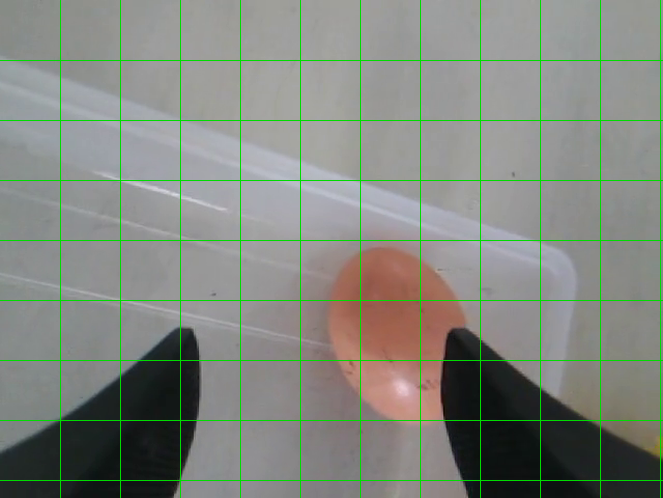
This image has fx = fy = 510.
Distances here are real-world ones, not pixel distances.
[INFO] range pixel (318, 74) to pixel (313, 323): 9.6 cm
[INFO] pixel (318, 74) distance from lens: 20.0 cm
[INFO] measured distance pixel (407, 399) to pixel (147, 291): 9.0 cm
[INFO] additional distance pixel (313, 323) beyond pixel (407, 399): 3.6 cm
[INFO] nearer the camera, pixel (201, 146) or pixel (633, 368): pixel (201, 146)
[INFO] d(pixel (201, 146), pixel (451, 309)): 10.2 cm
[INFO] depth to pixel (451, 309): 16.5 cm
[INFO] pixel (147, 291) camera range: 17.0 cm
